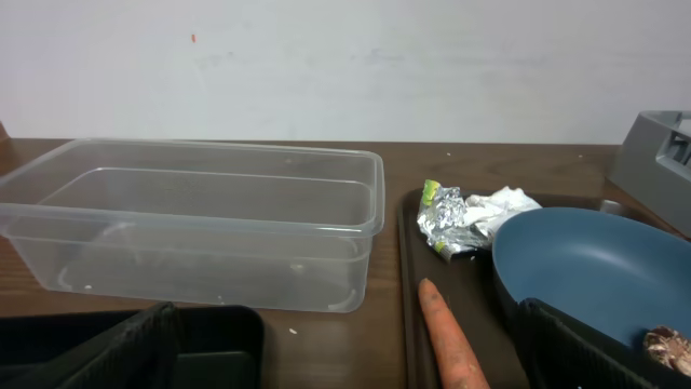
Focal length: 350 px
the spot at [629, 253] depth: 0.339 m.
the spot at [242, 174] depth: 0.370 m.
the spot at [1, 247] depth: 0.364 m.
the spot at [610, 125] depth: 0.621 m.
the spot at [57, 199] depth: 0.336 m.
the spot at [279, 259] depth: 0.268 m.
